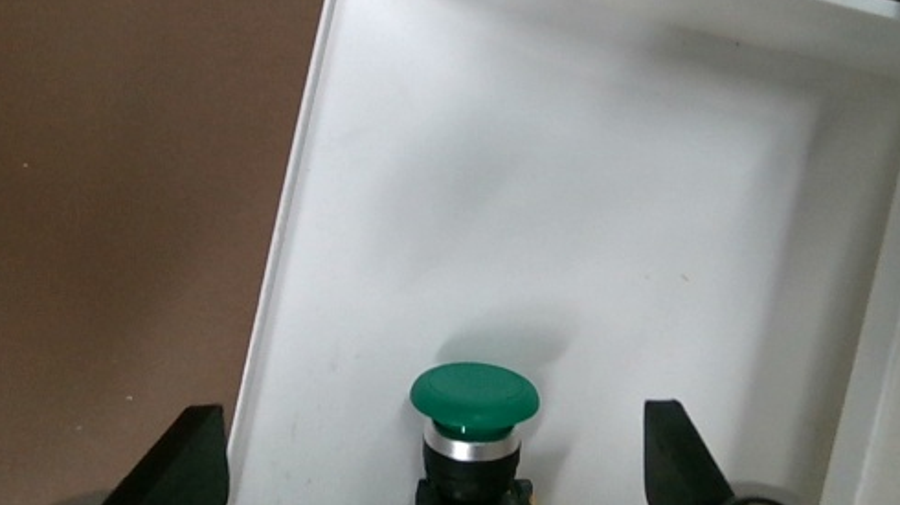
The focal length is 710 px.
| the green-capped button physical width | 3.6 cm. |
